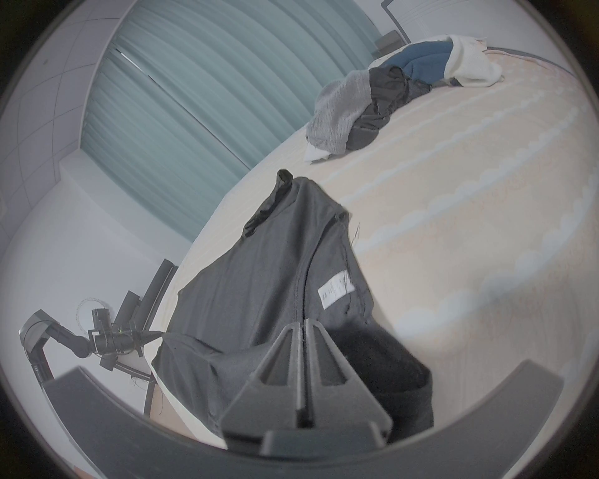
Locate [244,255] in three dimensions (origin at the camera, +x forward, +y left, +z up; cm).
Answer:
(29.4, 10.3, -2.9)

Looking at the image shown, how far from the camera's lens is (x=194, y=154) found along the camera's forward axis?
1397 mm

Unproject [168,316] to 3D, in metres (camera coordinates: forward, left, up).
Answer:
(0.490, 0.515, -0.303)

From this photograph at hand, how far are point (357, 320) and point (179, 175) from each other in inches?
86.62

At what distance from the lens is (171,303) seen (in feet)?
1.820

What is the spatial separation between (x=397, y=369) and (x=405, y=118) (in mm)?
359

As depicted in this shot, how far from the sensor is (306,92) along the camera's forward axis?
1.049 meters

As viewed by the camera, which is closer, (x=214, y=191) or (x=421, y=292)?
(x=421, y=292)

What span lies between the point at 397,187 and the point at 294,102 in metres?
1.462

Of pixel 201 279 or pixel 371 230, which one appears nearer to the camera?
pixel 371 230

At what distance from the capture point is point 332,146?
0.843 ft

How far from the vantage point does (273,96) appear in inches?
41.96

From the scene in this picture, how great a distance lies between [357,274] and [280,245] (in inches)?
4.95

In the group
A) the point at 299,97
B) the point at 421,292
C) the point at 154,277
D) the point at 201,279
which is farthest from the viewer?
the point at 154,277

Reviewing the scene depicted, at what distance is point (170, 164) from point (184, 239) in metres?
1.212

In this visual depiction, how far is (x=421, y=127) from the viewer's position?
6.93 inches

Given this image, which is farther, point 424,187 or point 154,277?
point 154,277

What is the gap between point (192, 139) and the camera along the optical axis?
4.192ft

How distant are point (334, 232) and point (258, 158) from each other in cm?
157.9

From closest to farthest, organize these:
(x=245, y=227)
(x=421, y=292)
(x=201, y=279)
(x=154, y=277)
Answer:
(x=421, y=292)
(x=245, y=227)
(x=201, y=279)
(x=154, y=277)

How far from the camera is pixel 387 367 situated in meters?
0.070

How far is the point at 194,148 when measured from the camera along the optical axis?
1347 mm

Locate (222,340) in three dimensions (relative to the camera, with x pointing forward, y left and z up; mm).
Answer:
(189, 106, -138)
